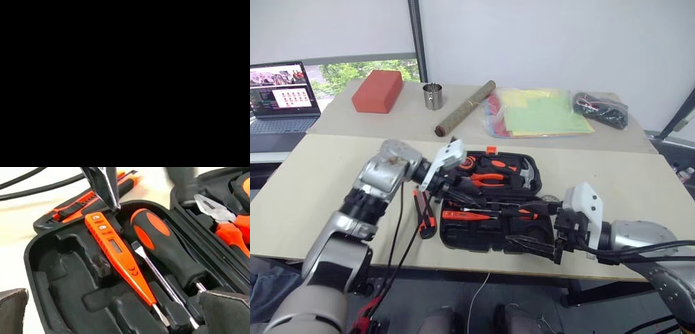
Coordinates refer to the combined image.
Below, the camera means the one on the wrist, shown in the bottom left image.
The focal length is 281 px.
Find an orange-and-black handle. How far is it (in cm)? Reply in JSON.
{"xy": [166, 249], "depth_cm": 23.2}
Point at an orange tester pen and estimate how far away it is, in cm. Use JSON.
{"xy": [115, 249], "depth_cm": 23.1}
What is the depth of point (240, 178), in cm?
28.2
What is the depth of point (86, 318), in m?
0.22
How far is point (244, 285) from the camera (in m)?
0.21
